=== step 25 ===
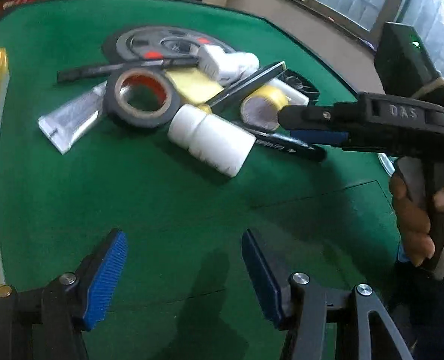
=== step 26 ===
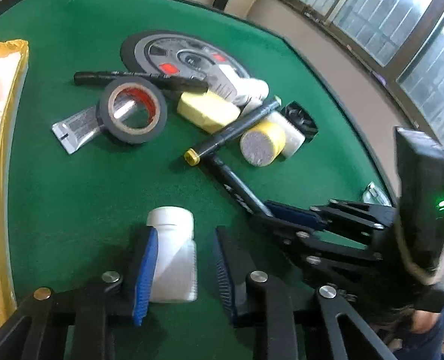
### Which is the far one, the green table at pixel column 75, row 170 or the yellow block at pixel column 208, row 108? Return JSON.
{"answer": "yellow block"}

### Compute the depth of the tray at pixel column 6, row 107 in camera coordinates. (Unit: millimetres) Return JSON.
{"answer_mm": 104}

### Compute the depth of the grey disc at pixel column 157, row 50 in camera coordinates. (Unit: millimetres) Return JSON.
{"answer_mm": 293}

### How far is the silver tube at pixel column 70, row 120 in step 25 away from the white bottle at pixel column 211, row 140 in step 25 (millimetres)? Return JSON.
{"answer_mm": 110}

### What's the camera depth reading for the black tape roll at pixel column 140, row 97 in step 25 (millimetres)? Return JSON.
{"answer_mm": 196}

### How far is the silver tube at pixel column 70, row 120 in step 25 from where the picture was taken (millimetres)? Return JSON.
{"answer_mm": 147}

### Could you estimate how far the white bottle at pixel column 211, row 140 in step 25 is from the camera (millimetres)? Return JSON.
{"answer_mm": 153}

